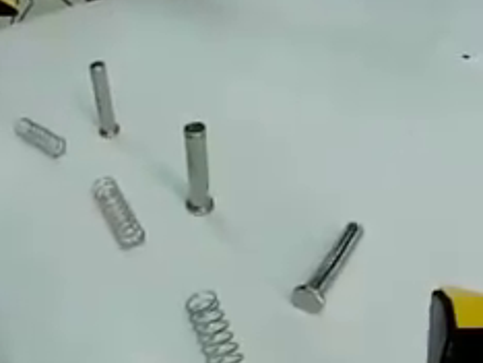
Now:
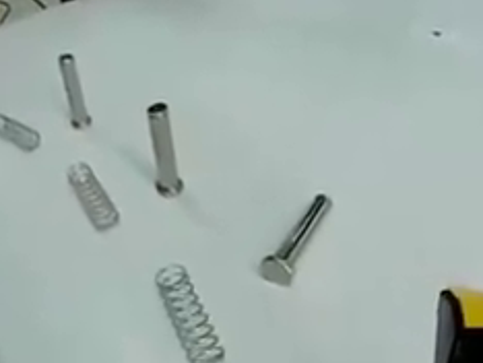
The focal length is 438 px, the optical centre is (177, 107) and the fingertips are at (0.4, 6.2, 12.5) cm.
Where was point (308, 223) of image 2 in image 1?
[341, 252]
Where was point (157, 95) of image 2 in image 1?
[194, 114]
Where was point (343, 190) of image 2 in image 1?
[372, 216]
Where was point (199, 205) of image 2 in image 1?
[229, 224]
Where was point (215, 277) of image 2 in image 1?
[246, 303]
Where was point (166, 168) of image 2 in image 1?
[198, 186]
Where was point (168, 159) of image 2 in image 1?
[201, 178]
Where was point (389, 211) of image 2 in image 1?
[417, 240]
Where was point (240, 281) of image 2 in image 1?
[271, 308]
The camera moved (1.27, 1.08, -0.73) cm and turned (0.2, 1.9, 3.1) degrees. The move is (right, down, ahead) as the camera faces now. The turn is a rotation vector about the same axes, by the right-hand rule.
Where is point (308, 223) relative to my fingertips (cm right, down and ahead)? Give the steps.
Same point in image 1: (341, 252)
Lens distortion: too large to triangulate
Depth by eye ≈ 21.9 cm
Right of the camera ≈ 7.0 cm
Down from the camera ≈ 6.2 cm
Offset = (right, down, depth) - fingertips = (7.0, 6.2, 21.9) - (0.4, 6.2, 12.5) = (6.6, 0.0, 9.4) cm
Would the fingertips close on that exact spot? no
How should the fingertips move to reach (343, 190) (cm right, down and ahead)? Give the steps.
Same point in image 1: (372, 216)
Lens distortion: too large to triangulate
Depth by eye ≈ 24.6 cm
Right of the camera ≈ 10.0 cm
Down from the camera ≈ 5.0 cm
Offset = (right, down, depth) - fingertips = (10.0, 5.0, 24.6) - (0.4, 6.2, 12.5) = (9.6, -1.2, 12.1) cm
Would the fingertips close on that exact spot? no
